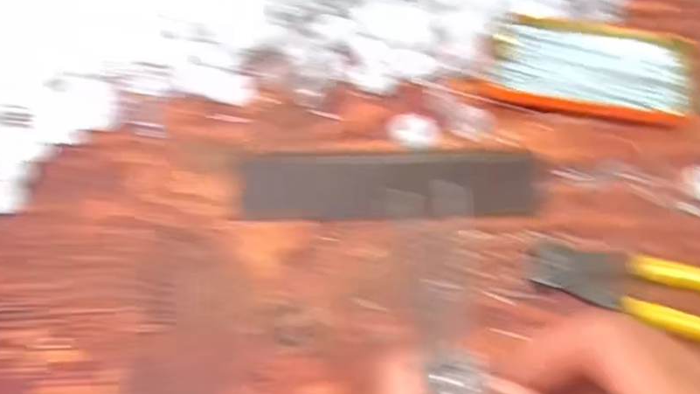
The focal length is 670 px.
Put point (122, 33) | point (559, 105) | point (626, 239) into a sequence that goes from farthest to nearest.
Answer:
point (122, 33) → point (559, 105) → point (626, 239)

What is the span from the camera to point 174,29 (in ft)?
1.67

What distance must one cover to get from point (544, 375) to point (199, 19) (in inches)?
15.02

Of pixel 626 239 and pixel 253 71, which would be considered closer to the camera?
pixel 626 239

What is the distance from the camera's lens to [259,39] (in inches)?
19.78

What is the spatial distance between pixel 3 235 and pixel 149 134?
11.0 centimetres

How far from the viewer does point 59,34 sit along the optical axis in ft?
1.67

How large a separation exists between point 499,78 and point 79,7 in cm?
31.6

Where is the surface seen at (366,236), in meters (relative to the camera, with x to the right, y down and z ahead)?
(0.011, 0.025, 0.424)

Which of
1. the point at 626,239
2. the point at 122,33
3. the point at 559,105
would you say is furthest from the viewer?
the point at 122,33

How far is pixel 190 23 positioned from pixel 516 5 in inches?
9.58

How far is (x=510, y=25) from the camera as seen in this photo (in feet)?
1.60

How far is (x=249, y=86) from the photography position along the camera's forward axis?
1.620 ft

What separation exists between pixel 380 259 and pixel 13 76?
29.6 centimetres

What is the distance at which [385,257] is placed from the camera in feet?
1.36

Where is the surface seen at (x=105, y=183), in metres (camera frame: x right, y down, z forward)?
(-0.159, -0.009, 0.454)

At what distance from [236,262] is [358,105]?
140 millimetres

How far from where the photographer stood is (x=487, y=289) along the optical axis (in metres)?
0.39

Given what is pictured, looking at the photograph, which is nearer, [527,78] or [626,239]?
[626,239]

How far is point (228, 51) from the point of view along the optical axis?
0.50 meters

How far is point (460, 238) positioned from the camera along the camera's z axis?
16.31 inches

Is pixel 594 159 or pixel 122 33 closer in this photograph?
pixel 594 159

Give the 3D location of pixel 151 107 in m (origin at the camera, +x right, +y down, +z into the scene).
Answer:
(-0.139, -0.063, 0.487)
